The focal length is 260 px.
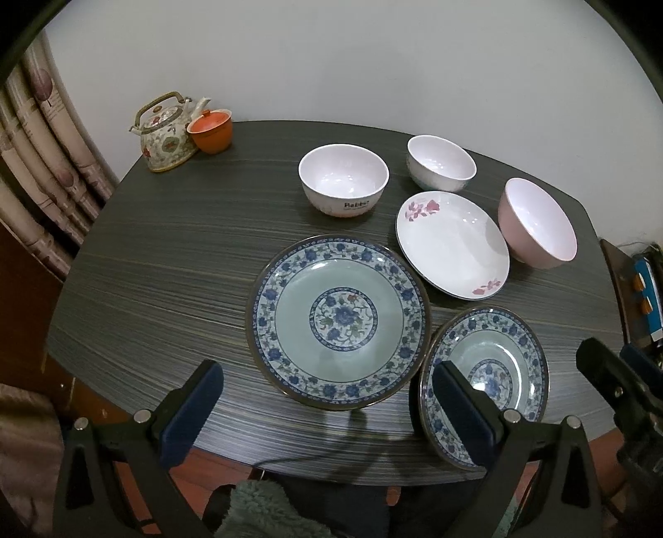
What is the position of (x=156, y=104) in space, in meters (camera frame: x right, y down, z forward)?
(-0.367, -0.402, 0.353)

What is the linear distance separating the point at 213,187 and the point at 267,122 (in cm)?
21.9

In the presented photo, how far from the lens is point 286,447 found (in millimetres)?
231

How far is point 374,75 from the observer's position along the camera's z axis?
1.130ft

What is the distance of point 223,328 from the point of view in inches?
11.25

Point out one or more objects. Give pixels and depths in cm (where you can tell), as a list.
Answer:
- dark wood-grain table [165,265]: 32.6 cm
- curtain [41,165]
- floral teapot [165,132]: 35.1 cm
- orange lidded cup [211,130]: 36.0 cm

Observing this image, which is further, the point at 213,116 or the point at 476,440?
the point at 213,116

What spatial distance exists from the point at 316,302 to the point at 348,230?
0.12 m

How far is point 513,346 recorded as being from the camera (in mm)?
260

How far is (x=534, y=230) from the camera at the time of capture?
0.31 metres

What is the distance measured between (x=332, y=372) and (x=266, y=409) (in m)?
0.08

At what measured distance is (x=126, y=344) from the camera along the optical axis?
0.885 ft

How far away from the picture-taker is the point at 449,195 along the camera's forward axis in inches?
13.00

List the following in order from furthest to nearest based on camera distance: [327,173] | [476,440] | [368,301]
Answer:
[327,173], [368,301], [476,440]

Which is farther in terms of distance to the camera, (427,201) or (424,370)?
(427,201)

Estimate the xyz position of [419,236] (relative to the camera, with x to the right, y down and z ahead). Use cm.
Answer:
(13.2, -7.1, 33.2)

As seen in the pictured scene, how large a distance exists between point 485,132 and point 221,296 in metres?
0.58

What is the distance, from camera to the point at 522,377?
9.73 inches
